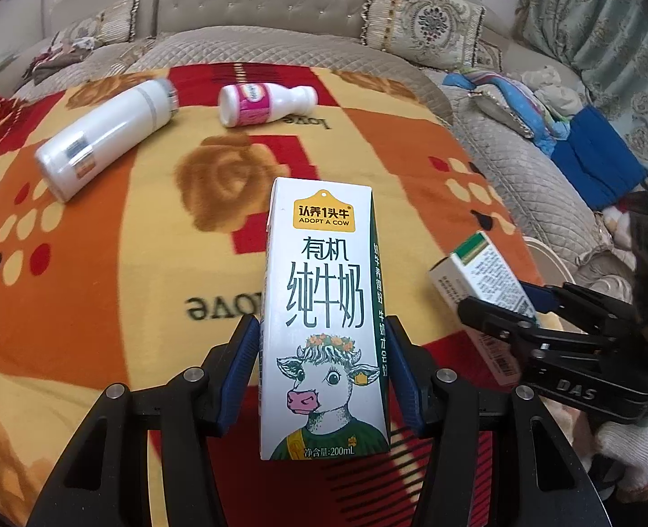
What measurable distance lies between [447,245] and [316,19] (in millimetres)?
1447

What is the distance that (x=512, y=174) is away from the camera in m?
0.784

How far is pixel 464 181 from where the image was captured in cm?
31.4

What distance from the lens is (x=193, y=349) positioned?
15.1 cm

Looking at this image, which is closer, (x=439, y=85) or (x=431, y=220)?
(x=431, y=220)

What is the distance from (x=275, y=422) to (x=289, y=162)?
9.15 inches

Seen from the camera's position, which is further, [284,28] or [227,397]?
[284,28]

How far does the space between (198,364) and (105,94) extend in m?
0.476

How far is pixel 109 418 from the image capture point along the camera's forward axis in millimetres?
51

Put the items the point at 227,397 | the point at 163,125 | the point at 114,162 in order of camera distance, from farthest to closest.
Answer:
the point at 163,125, the point at 114,162, the point at 227,397

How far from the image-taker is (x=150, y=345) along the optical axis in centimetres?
14.4

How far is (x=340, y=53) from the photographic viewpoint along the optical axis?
0.871 m

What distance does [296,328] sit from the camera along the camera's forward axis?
99 millimetres

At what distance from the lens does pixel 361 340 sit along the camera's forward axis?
100 mm

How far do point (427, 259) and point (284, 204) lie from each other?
0.509 ft

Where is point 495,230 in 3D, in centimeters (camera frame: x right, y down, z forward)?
(19.7, -3.7, 27.4)

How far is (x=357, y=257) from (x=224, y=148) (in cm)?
21.5

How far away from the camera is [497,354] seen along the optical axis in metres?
0.150

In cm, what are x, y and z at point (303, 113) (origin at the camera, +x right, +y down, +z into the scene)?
(-2.5, -18.3, 30.6)

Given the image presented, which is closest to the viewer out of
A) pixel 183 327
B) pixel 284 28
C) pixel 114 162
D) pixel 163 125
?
pixel 183 327

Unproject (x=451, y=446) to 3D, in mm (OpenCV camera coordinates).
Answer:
(31, 44, 51)

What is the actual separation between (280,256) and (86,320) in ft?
0.513

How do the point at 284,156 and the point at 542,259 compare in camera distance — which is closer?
the point at 284,156
